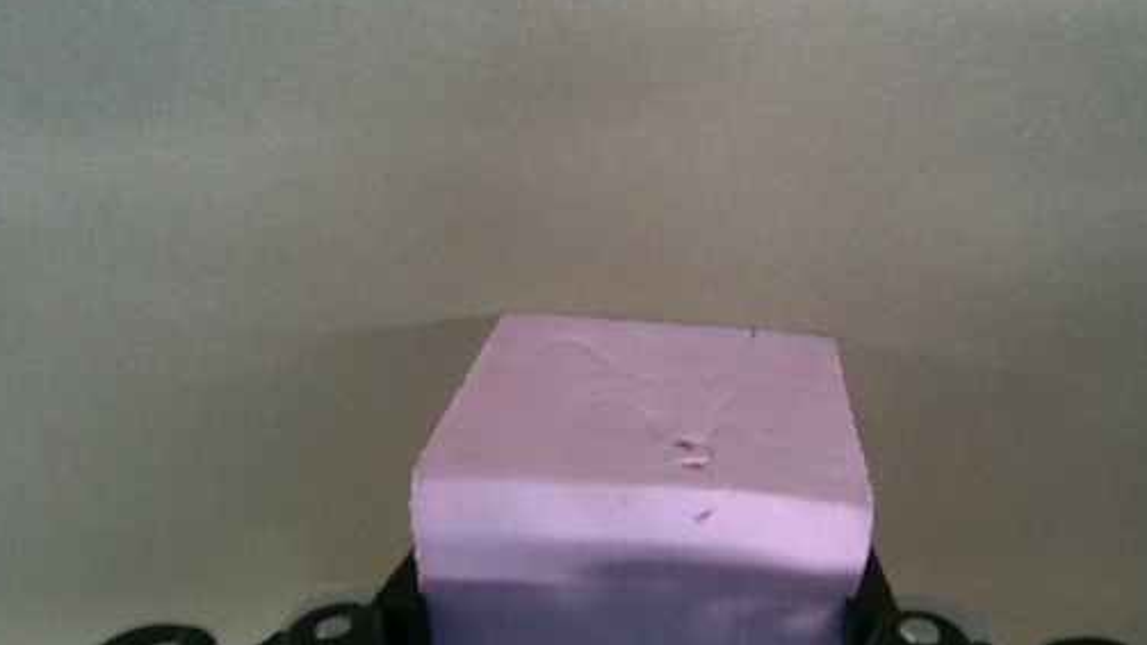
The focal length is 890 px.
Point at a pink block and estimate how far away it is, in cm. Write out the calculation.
Pixel: (641, 495)
Edges: (416, 544), (869, 544)
Apparent size = 869 − 416 = 453 px
Physical size ≈ 6.3 cm
Distance = focal length × physical size / apparent size = 890 × 6.3 / 453 = 12.4 cm
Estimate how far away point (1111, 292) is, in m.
0.165
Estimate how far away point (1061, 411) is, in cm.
17.4
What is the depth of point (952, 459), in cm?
17.8
